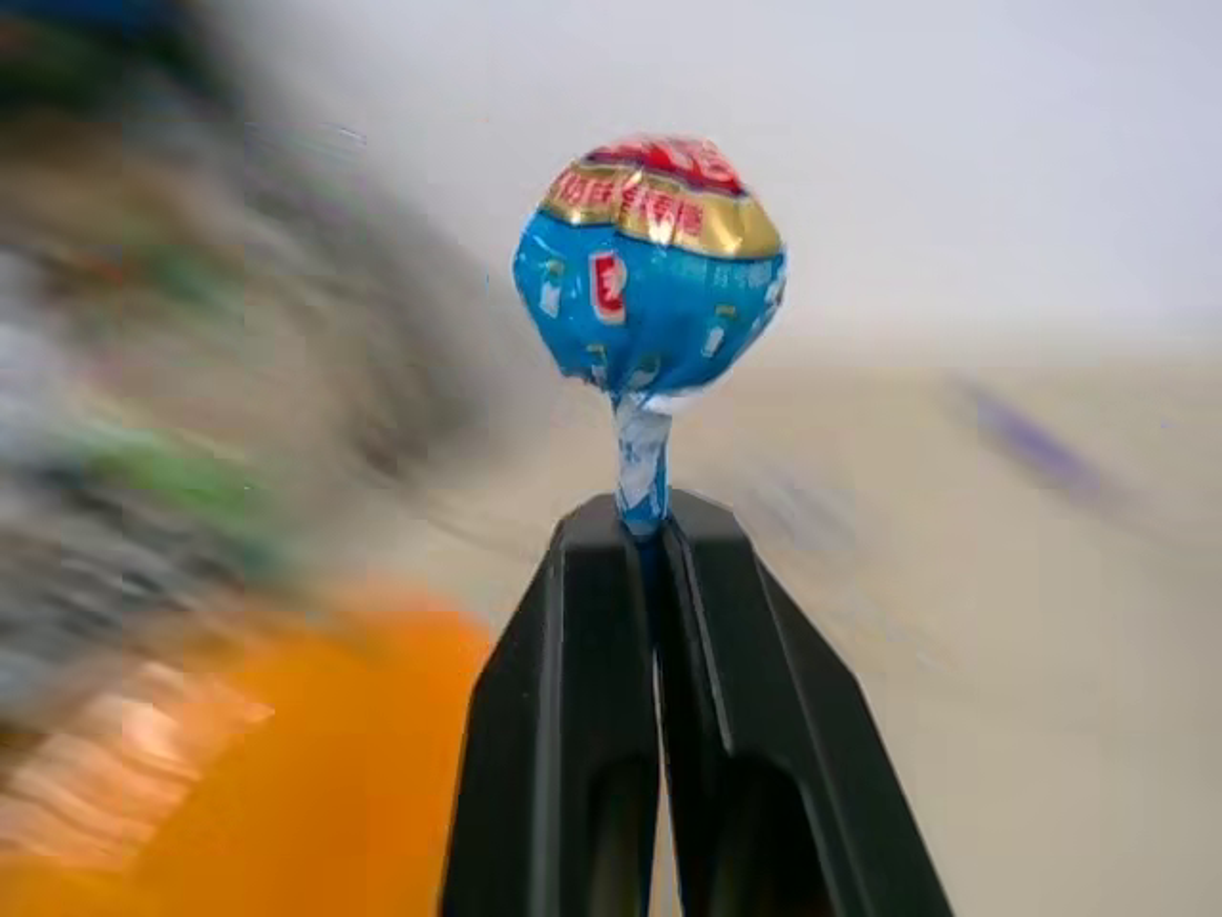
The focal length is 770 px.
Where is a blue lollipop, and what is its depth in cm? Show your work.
Position in the image: (650, 258)
Edges: (562, 371), (785, 268)
Size in the image = sqrt((785 - 562)^2 + (371 - 268)^2) = 246 px
True size: about 2.8 cm
Distance from the camera = focal length * true size / size in the image = 770 * 2.8 / 246 = 8.8 cm
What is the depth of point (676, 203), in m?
0.08
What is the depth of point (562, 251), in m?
0.09
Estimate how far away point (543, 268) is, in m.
0.09
